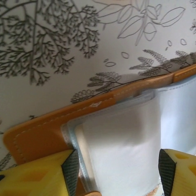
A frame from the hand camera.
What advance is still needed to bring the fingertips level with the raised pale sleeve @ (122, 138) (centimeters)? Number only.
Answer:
1.0
